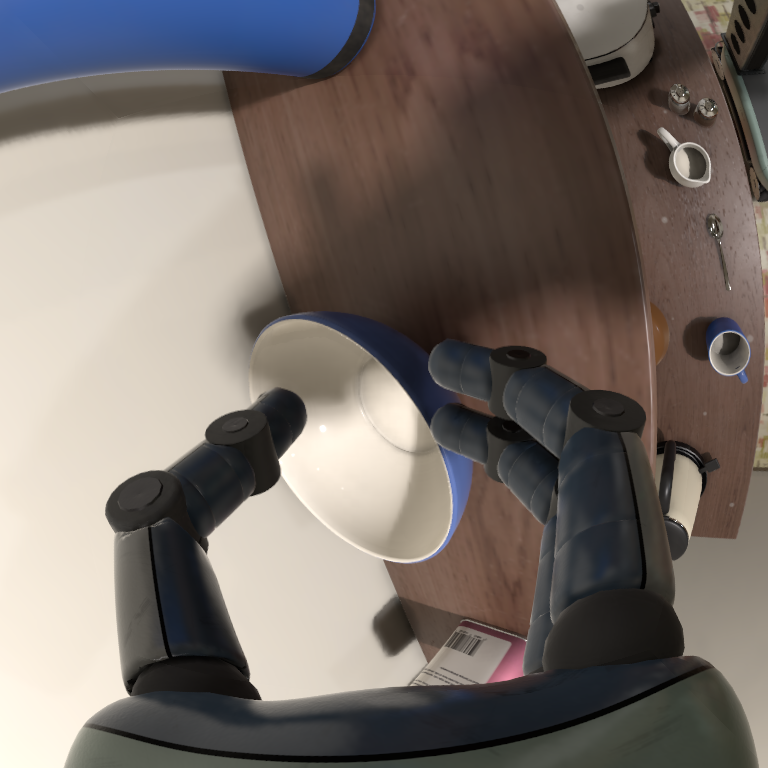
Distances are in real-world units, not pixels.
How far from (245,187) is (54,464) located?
234 millimetres

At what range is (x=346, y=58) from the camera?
6.30 inches

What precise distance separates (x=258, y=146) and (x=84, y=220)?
0.437ft

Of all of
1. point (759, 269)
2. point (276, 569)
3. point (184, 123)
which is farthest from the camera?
point (759, 269)

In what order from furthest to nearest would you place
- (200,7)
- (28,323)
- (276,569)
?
(276,569) → (28,323) → (200,7)

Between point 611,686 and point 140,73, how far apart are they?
36.4 cm

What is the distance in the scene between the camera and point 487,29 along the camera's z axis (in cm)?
12.0

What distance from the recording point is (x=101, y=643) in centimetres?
17.2

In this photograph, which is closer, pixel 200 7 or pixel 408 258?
pixel 200 7

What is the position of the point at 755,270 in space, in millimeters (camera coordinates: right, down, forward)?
(645, -197, 445)

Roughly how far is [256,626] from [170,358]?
215 mm

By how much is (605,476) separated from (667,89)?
0.775 metres

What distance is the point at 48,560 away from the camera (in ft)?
0.517

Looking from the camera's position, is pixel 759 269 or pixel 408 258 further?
pixel 759 269

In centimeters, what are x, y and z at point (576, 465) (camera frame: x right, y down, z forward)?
(3.4, 1.4, 6.3)

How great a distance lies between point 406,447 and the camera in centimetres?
25.6

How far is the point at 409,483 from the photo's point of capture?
24.6 centimetres

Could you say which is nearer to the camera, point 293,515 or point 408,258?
point 408,258

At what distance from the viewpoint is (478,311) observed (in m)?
0.191

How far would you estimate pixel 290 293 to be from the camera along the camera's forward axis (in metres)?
0.283

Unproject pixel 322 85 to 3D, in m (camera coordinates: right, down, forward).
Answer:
(-0.037, -0.178, 0.186)

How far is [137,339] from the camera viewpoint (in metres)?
0.210
